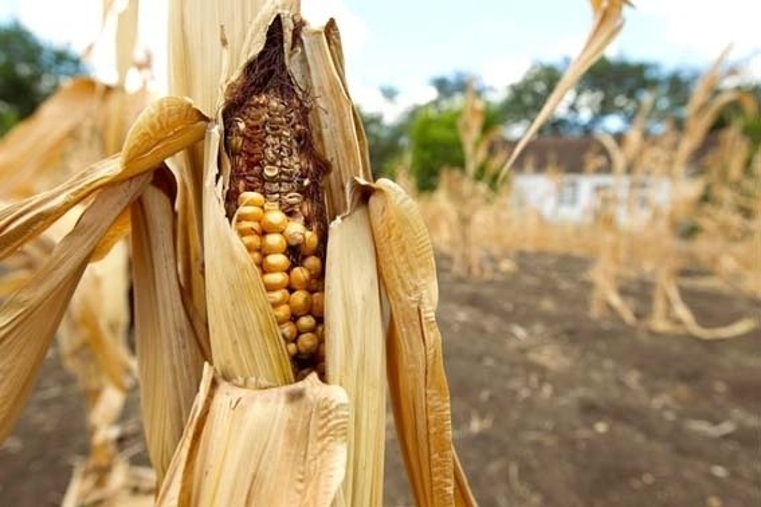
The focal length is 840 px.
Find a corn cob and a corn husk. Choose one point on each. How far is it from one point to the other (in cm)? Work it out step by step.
Corn cob: pixel (279, 197), depth ≈ 36.8 cm
Corn husk: pixel (161, 330), depth ≈ 37.9 cm
Offset across the image ≈ 8.1 cm
Depth offset = 37.9 - 36.8 = 1.1 cm
Total distance = √(offset across the image² + depth offset²) = √(8.1² + 1.1²) = 8.2 cm
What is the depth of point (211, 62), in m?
0.373
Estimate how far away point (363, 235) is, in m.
0.371
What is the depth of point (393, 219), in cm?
36.9
